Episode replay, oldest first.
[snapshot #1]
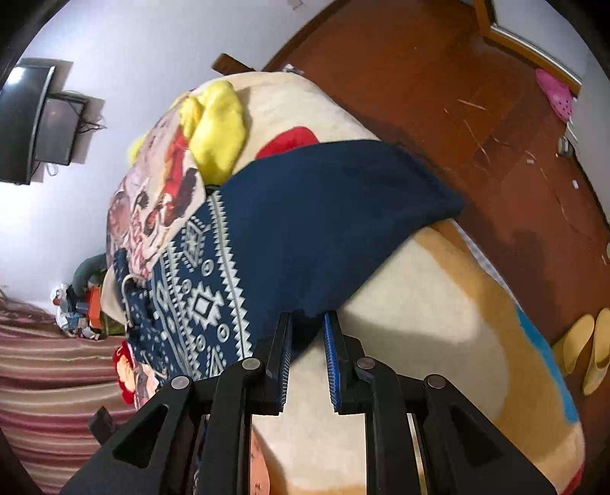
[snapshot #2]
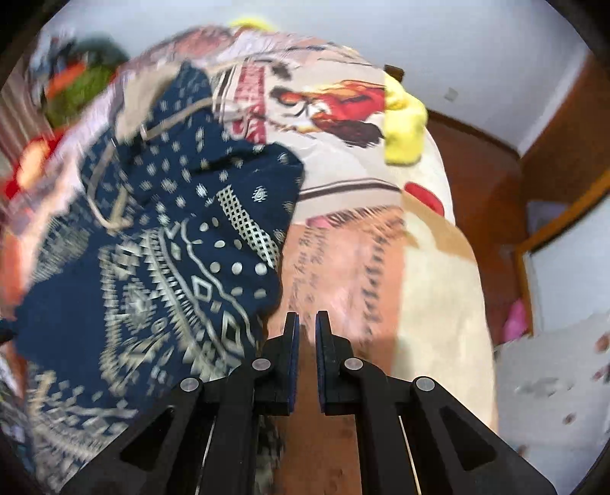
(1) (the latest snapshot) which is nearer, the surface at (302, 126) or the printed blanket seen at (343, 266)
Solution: It's the printed blanket seen at (343, 266).
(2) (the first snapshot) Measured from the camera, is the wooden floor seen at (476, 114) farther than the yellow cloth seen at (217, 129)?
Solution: yes
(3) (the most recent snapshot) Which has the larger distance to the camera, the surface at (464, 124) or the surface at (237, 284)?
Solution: the surface at (464, 124)
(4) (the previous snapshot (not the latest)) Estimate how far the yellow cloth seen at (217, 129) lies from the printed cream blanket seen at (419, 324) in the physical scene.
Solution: Somewhere around 31.9 cm.
